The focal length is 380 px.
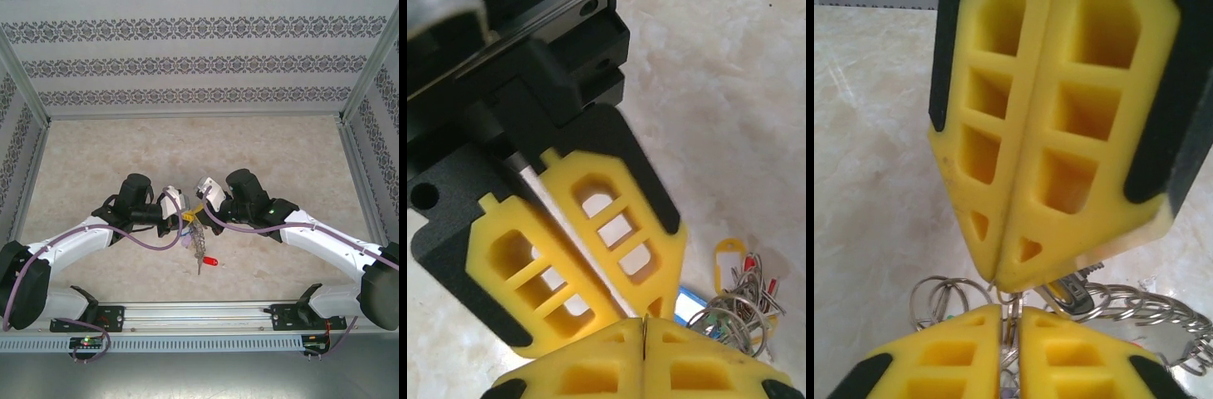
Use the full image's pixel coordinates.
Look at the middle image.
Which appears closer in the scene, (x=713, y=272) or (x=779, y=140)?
(x=713, y=272)

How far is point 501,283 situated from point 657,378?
1.88 inches

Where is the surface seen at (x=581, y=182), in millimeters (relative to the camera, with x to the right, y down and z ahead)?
(-6, -4, 97)

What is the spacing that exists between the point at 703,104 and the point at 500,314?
287mm

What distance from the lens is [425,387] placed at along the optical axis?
10.94 inches

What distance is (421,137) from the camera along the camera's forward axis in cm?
9.0

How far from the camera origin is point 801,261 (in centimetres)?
25.0

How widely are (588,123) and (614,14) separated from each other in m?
0.045

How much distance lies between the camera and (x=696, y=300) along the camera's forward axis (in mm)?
256

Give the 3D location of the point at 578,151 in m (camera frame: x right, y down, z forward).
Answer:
(-0.007, -0.012, 0.094)

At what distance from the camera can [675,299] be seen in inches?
4.33

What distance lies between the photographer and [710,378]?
2.79 inches

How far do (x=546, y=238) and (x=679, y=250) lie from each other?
0.123 ft

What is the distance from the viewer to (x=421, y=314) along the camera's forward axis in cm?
30.6

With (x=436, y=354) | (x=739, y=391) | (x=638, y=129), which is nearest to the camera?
(x=739, y=391)

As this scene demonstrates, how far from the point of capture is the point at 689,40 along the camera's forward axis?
1.239 feet

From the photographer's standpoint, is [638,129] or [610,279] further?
[638,129]
